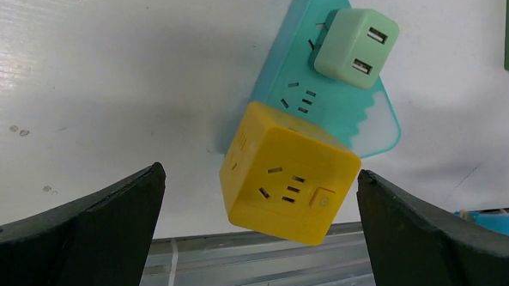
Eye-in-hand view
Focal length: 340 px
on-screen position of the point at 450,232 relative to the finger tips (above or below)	Below.
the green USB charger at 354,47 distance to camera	17.9 cm.
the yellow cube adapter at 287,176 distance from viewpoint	17.7 cm.
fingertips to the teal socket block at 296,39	10.3 cm.
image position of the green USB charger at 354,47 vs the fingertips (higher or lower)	Higher.
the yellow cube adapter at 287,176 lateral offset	1.3 cm to the right.
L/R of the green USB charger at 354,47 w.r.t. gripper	Right.
